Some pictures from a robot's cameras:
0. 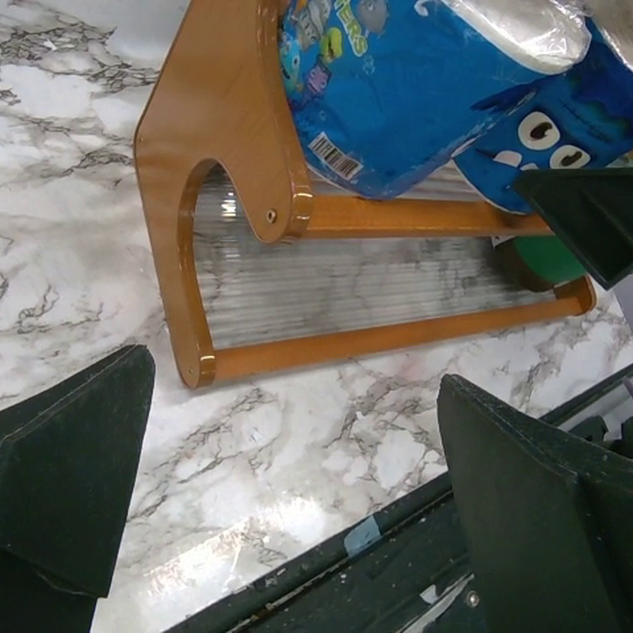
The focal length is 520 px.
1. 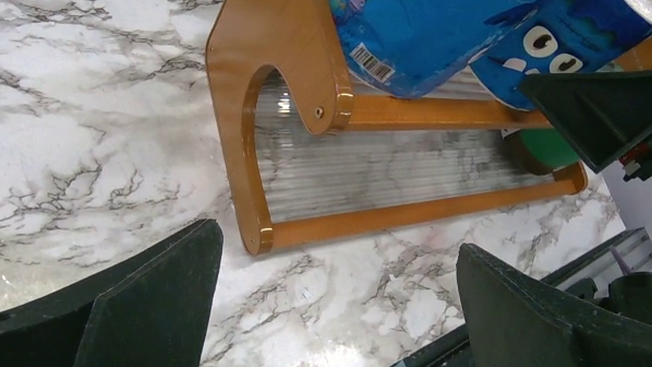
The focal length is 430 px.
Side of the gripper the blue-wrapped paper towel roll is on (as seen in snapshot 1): right
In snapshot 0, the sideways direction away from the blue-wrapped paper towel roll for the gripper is left.
